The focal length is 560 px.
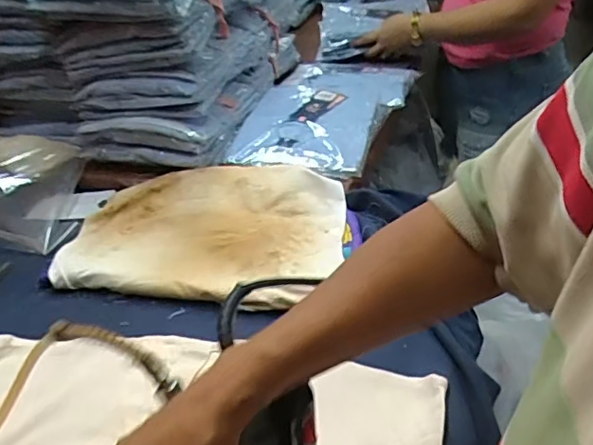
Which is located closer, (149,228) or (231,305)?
(231,305)

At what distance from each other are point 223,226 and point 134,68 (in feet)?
0.918

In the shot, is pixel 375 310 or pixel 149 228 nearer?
pixel 375 310

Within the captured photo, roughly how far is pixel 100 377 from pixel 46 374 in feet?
0.171

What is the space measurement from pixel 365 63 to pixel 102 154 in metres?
0.615

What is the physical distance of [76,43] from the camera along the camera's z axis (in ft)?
2.681

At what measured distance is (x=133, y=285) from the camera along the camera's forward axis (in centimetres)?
67.0

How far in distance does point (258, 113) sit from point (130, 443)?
720 millimetres

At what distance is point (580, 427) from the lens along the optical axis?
23.4 centimetres

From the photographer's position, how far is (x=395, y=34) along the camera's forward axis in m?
1.256

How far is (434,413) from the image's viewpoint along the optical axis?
1.640 ft

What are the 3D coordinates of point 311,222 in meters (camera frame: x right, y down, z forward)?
(0.020, 0.001, 0.739)

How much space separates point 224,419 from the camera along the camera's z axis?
325 mm

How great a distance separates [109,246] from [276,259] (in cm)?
22.7

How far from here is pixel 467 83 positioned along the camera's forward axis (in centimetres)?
125.5

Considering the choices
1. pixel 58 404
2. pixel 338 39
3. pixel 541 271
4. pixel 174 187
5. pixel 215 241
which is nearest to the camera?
pixel 541 271

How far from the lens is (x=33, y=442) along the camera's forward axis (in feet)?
1.676

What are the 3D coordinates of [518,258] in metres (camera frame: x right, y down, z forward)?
(0.123, 0.020, 0.308)

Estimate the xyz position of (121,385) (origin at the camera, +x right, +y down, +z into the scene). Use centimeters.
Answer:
(-17.1, 16.0, 54.4)

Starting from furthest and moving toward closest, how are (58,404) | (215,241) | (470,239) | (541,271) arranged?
(215,241) → (58,404) → (470,239) → (541,271)

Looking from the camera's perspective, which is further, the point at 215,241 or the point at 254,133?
the point at 254,133

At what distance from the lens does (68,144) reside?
0.922m
